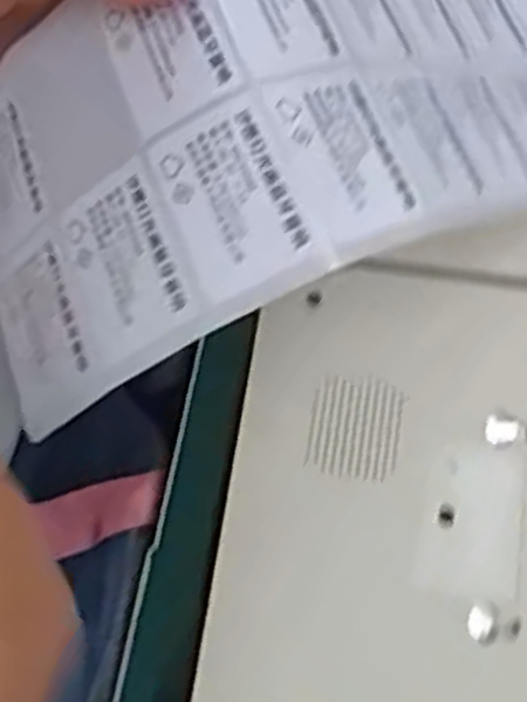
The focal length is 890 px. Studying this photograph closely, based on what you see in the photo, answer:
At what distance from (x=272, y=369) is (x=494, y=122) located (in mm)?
100

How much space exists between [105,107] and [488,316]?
0.133m

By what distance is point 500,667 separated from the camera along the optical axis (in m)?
0.260

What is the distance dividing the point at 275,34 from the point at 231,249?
0.176 ft

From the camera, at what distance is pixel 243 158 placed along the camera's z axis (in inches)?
7.75

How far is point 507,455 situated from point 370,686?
0.073 m

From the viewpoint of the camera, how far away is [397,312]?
27.7 cm

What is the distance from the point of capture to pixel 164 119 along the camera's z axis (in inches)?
8.00

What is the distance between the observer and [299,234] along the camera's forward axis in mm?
193

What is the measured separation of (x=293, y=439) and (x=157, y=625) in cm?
9.5

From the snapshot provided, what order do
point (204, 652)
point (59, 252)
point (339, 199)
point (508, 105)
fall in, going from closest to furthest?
1. point (339, 199)
2. point (59, 252)
3. point (508, 105)
4. point (204, 652)

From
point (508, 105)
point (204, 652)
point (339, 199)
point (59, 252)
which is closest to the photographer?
point (339, 199)

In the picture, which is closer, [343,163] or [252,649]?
[343,163]

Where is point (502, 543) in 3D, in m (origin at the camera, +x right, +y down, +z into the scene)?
(0.070, 0.054, 0.265)

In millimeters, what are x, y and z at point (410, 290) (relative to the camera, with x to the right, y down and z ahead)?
(46, -19, 277)

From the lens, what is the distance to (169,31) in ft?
0.666

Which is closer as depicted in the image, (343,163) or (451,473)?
(343,163)

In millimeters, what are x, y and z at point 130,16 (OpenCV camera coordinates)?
(-32, -81, 208)

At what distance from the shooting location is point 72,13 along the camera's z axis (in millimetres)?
219

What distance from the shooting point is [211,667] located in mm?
271

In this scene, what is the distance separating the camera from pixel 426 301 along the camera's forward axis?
0.276 m

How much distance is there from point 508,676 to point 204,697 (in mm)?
84

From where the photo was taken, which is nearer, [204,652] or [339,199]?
[339,199]
